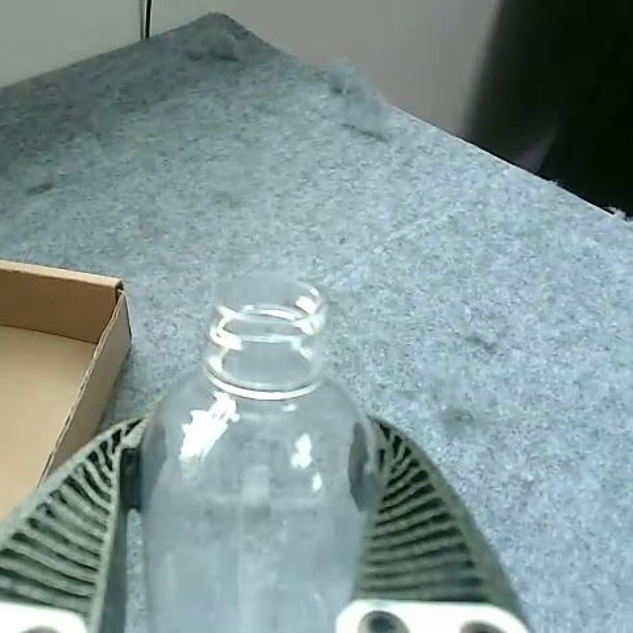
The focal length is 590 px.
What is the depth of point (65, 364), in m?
0.294
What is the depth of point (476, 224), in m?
0.374
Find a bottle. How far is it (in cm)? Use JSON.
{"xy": [220, 553], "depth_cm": 10.8}
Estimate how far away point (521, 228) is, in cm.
37.1
